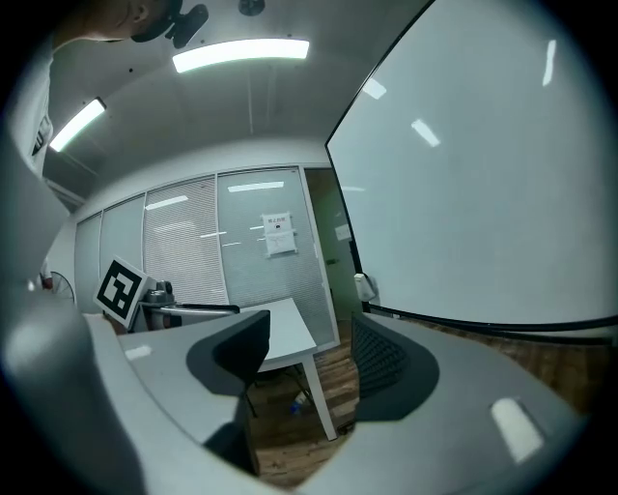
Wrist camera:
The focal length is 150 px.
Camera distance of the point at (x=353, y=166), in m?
0.57
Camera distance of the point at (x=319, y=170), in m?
1.91
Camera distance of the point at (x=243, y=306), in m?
1.40
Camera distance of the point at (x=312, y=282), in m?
1.61
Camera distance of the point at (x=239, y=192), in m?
1.57
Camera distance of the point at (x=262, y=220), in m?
1.58
